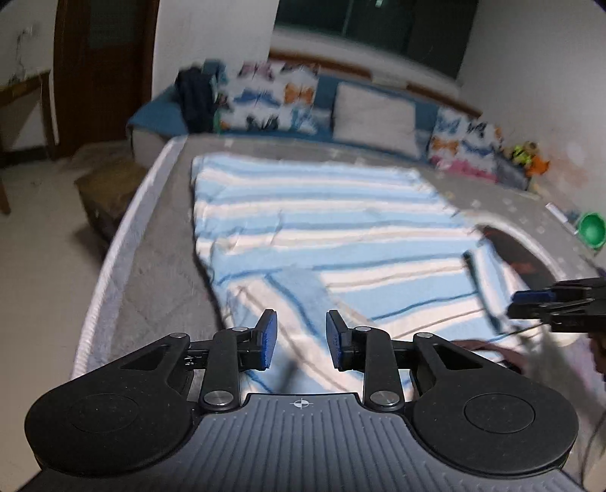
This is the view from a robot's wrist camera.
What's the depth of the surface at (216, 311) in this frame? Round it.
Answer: 0.2 m
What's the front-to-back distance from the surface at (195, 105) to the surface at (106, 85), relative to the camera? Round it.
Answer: 0.5 m
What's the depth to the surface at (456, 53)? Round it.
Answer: 2.2 m
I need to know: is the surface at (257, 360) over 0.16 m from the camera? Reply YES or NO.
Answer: NO
